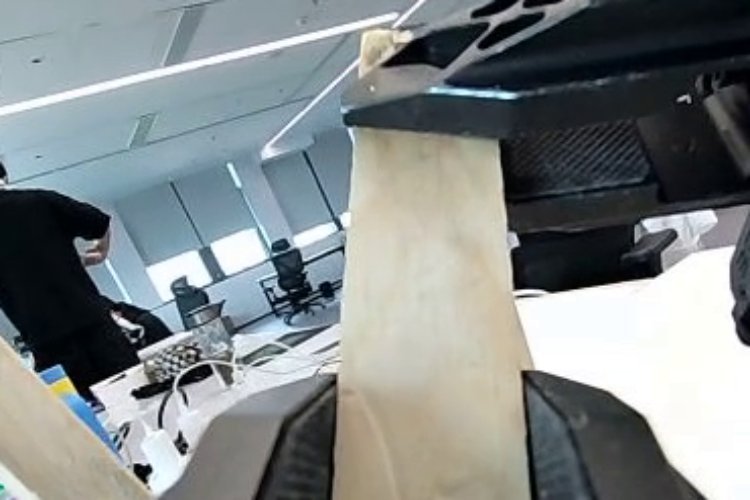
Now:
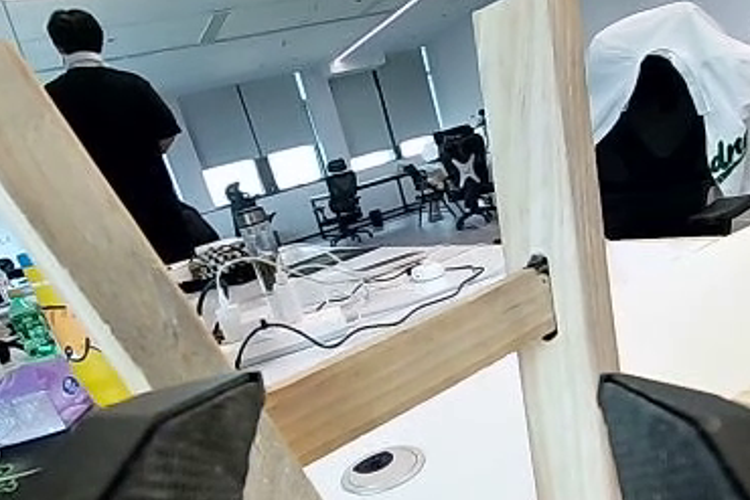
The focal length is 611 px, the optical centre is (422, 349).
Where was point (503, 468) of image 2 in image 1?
out of view
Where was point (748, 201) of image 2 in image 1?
[671, 234]
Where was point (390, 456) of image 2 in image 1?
out of view
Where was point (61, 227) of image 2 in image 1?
[26, 454]
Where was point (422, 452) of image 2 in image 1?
out of view
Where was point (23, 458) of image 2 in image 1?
out of view
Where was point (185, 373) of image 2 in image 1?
out of view
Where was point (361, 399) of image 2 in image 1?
out of view
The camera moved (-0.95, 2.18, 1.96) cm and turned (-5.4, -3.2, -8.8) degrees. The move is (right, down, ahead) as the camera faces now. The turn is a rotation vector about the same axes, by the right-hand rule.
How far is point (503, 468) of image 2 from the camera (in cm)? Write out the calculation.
In image 1: out of view, so can't triangulate
Depth by eye ~ 37.9 cm
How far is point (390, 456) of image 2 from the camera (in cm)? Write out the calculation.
In image 1: out of view, so can't triangulate
Depth by eye ~ 43.2 cm
